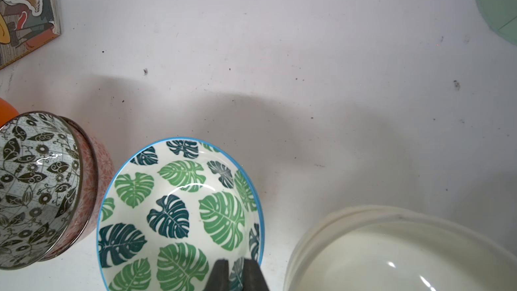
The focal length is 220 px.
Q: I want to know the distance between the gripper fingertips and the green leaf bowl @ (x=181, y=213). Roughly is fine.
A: 11 cm
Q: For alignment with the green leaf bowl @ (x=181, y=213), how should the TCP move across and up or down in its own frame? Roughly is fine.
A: left: 5 cm and down: 5 cm
